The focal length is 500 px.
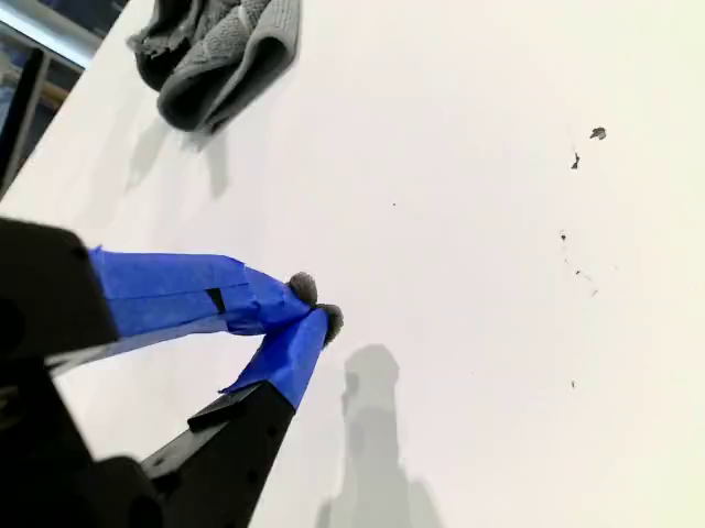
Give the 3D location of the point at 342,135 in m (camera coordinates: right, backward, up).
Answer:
(-0.006, -0.213, 0.055)

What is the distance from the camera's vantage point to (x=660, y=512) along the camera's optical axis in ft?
0.322

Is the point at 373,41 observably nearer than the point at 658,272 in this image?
No

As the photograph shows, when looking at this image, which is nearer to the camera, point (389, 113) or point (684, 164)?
point (684, 164)

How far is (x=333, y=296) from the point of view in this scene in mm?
182

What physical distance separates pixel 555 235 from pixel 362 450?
0.275 ft

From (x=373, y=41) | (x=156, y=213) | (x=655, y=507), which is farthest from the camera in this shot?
(x=156, y=213)

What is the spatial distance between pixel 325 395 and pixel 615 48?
5.38 inches

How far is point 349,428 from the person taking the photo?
157mm

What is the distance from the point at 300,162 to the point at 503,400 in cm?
14.4

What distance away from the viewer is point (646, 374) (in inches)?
4.25

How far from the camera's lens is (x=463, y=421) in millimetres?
133

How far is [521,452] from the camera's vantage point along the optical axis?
120 mm

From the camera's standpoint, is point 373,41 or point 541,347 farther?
point 373,41

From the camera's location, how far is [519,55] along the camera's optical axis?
0.162 metres

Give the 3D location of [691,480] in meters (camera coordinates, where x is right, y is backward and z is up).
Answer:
(0.065, -0.097, -0.042)

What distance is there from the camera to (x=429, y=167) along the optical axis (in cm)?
17.2

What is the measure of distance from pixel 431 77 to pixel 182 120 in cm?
18.2

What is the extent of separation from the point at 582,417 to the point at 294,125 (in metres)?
0.183

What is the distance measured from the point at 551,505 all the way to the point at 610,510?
0.013m

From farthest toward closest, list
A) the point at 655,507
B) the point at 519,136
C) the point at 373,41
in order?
1. the point at 373,41
2. the point at 519,136
3. the point at 655,507

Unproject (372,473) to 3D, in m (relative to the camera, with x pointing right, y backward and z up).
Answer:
(0.005, -0.146, -0.062)

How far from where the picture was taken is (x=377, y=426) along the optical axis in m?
0.151
